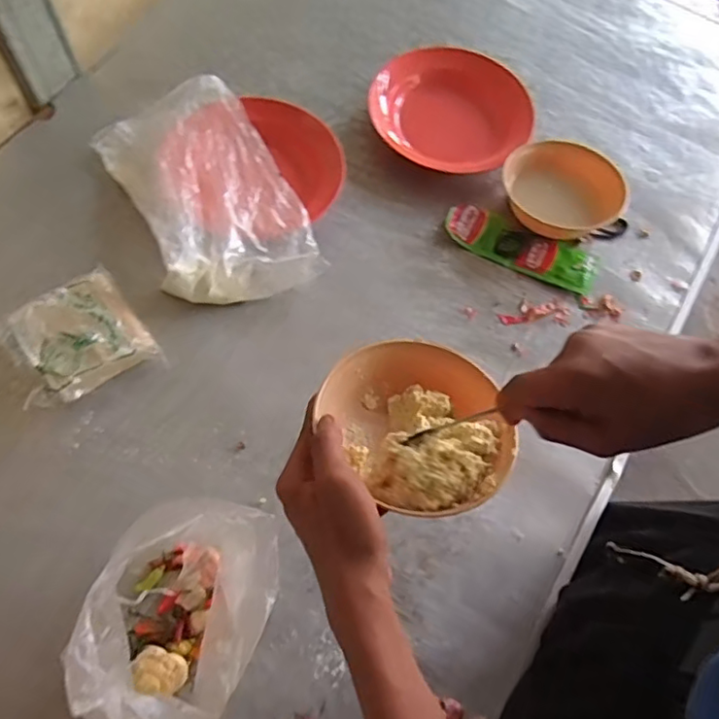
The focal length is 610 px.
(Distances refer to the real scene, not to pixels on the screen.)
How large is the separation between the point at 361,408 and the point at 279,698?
25.3 centimetres

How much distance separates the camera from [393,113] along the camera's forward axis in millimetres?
764

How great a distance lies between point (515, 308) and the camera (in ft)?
2.301

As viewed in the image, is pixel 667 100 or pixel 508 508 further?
pixel 667 100

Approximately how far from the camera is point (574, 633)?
459 mm

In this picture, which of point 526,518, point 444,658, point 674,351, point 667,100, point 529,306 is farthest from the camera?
point 667,100

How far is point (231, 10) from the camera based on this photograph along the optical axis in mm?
841

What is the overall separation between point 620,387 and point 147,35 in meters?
0.765

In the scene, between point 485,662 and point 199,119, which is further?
point 199,119

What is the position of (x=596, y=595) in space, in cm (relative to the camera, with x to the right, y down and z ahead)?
(18.2, 18.1, 46.8)

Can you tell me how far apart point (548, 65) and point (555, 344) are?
0.447m

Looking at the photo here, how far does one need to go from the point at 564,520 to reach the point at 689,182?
0.508 meters

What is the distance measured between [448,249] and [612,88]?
1.268ft

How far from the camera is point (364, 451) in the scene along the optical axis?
45.7 cm

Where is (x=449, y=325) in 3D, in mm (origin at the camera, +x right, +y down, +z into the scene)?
(102, -38, 688)

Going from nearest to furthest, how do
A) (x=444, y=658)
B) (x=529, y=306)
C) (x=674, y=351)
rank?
(x=674, y=351), (x=444, y=658), (x=529, y=306)

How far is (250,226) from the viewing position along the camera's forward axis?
667 mm

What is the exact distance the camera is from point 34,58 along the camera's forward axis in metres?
0.711

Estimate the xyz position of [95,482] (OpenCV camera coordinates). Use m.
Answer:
(-0.243, 0.113, 0.560)

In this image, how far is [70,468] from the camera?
0.560m

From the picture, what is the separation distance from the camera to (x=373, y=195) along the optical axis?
2.497 ft

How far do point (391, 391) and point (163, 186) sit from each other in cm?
35.8

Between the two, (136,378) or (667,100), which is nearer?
(136,378)
